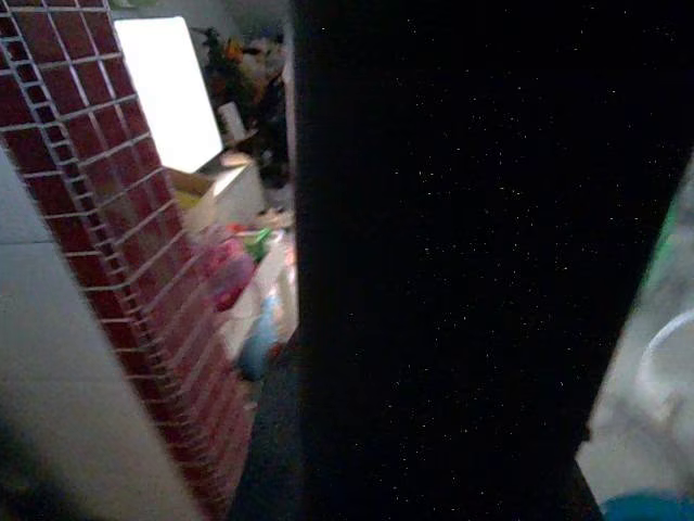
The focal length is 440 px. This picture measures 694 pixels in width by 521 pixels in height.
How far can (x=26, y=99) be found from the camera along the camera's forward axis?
0.429 meters

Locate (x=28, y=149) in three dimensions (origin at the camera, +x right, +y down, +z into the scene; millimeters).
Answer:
(-328, -112, 457)

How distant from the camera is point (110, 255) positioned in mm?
524

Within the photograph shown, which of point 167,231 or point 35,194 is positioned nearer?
point 35,194

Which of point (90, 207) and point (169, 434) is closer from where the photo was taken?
point (90, 207)

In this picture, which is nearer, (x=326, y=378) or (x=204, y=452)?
(x=326, y=378)

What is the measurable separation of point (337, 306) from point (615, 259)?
1.51 inches

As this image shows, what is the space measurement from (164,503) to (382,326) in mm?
908

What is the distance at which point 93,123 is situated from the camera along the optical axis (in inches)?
19.80

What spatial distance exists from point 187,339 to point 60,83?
1.217ft

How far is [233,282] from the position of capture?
3.119 ft

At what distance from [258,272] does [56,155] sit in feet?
2.044

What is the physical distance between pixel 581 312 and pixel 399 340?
25mm

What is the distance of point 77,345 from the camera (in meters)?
0.604

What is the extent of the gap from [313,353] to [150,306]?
1.902 feet

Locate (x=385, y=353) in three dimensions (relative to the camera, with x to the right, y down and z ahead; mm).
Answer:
(5, 14, 64)

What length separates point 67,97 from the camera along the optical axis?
18.38 inches

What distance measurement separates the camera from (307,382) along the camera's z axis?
6.4 cm

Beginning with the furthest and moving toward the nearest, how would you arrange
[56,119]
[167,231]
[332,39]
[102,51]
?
[167,231]
[102,51]
[56,119]
[332,39]

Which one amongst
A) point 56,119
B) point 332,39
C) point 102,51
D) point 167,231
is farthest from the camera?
point 167,231

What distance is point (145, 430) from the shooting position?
677mm

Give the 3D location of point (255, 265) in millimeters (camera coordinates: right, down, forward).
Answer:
(-223, 19, 1070)

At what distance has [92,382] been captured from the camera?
2.100 ft
